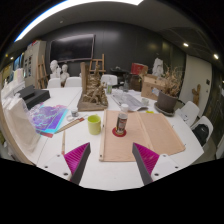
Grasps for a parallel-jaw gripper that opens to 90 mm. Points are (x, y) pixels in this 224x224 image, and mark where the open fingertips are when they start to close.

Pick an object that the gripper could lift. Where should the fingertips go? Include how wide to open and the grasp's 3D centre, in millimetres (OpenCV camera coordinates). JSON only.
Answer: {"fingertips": [[119, 110], [129, 111]], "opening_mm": 54, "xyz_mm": [61, -2, 459]}

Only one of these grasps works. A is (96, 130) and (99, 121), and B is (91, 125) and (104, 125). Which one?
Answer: A

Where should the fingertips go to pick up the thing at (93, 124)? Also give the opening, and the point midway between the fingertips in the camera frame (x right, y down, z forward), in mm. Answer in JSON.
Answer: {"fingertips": [[86, 126], [102, 124]], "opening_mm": 88, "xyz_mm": [-101, 80, 481]}

